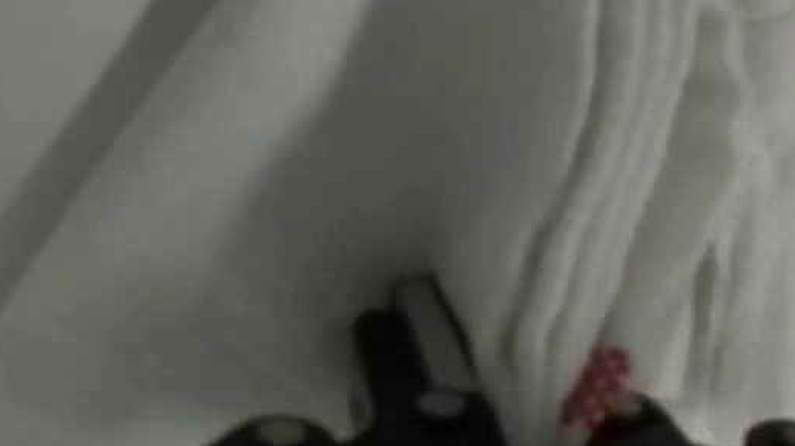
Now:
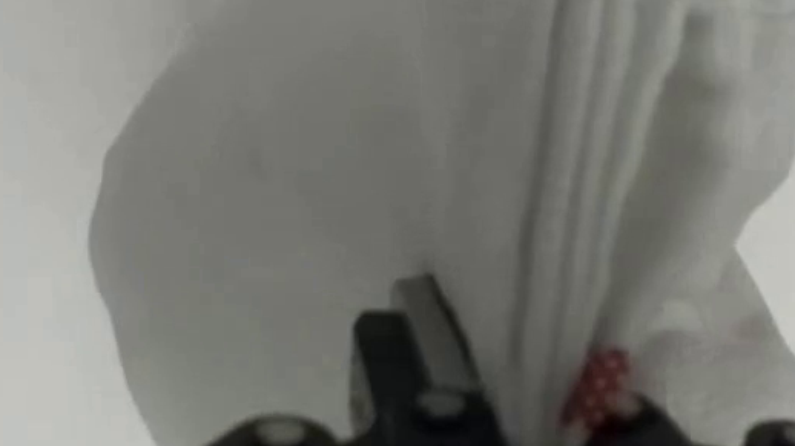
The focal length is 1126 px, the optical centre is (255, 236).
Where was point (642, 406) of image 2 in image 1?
on the gripper
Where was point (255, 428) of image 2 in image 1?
on the gripper
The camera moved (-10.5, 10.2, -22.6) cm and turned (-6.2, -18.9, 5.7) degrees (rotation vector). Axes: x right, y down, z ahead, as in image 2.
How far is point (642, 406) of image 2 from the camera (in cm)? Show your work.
Same point in image 1: it moves with the camera, so can't triangulate
Depth ≈ 13.0 cm
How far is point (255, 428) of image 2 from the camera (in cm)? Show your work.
Same point in image 1: it moves with the camera, so can't triangulate
Depth ≈ 12.1 cm
